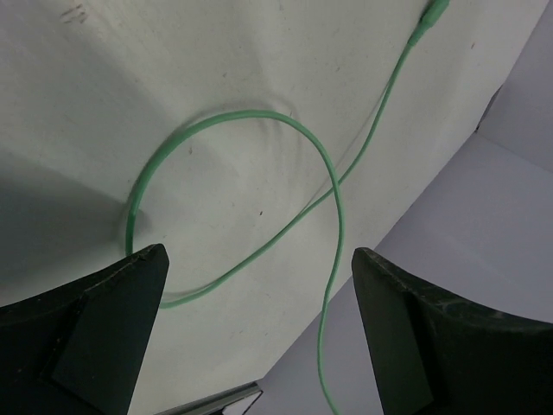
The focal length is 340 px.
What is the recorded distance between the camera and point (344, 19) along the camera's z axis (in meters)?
0.164

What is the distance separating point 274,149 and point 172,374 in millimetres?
222

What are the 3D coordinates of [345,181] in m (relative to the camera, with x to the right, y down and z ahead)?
(0.068, -0.027, 0.309)

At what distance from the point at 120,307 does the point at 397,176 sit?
16.33 inches

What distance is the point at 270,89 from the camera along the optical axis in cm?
15.7

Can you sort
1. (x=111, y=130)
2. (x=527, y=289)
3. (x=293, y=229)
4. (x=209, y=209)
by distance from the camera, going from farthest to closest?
(x=527, y=289), (x=293, y=229), (x=209, y=209), (x=111, y=130)

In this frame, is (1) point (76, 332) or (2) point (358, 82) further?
(2) point (358, 82)

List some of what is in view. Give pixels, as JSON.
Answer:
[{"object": "cable", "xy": [297, 218]}]

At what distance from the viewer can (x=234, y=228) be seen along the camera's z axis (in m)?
0.214

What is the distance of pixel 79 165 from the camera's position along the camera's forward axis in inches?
4.36

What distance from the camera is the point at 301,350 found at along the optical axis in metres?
0.716

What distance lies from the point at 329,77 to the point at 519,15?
0.368 metres

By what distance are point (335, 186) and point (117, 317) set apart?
0.199 meters

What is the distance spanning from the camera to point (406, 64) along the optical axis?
249 mm

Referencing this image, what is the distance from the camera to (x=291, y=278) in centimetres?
38.1

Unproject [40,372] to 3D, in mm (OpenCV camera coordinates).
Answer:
(-47, 33, 69)

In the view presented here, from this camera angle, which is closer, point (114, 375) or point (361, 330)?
point (114, 375)

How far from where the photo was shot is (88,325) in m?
0.086
